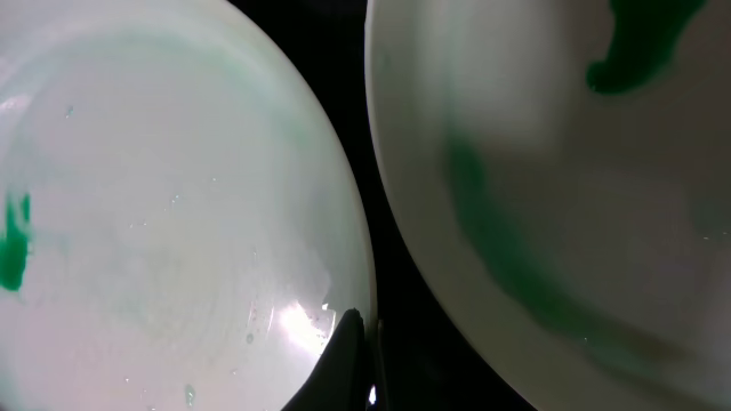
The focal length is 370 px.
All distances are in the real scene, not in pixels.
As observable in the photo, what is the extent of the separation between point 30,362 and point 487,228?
0.17m

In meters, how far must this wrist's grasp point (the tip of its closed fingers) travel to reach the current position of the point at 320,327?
0.02

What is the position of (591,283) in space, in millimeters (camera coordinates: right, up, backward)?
(56, -19, -90)

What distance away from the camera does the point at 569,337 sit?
90 millimetres

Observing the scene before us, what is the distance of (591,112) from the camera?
0.09m

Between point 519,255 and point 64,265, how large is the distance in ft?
0.49

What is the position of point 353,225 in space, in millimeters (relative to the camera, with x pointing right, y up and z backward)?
(-2, -6, -104)

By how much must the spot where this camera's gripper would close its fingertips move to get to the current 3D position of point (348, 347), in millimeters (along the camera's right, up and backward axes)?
(-2, 6, 21)

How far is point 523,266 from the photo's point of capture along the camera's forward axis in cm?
9.1

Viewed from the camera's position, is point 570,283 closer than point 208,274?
Yes

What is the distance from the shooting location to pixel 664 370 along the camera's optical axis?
0.287 ft

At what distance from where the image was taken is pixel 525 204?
0.296 ft

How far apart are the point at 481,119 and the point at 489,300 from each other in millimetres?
45

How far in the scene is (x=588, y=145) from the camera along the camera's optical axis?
87 millimetres

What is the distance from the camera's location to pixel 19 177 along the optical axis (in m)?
0.13

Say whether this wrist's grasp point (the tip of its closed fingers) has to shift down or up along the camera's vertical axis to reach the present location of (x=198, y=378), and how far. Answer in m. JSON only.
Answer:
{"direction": "down", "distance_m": 0.022}

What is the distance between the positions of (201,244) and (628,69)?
0.12 meters

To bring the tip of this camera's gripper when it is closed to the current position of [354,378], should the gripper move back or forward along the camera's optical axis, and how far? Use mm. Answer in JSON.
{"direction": "back", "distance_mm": 30}

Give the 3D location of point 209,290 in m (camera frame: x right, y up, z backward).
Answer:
(-0.048, -0.027, -0.117)

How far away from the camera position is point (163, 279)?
12.1cm

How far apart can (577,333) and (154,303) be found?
126 mm

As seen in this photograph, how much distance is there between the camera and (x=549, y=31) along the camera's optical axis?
8.6 centimetres

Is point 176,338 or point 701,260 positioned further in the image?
point 176,338

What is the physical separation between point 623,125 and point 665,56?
17 millimetres

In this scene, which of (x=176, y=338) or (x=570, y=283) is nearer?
(x=570, y=283)
